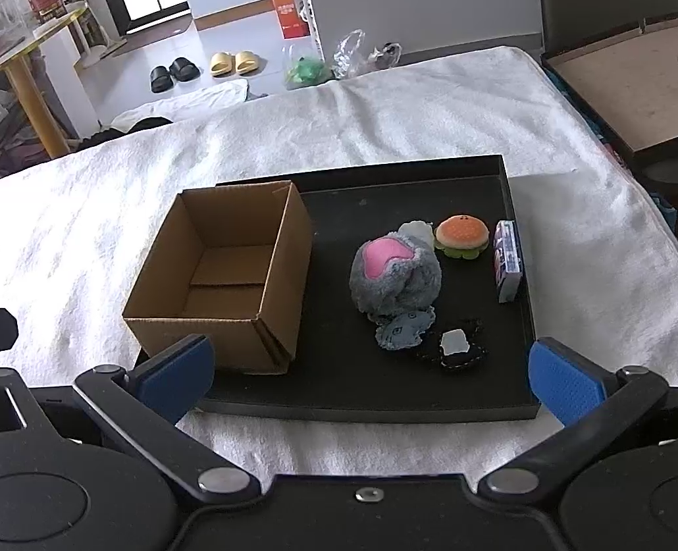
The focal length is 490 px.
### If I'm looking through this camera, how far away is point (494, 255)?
515 mm

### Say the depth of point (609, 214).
500 mm

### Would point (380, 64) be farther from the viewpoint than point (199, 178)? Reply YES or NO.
YES

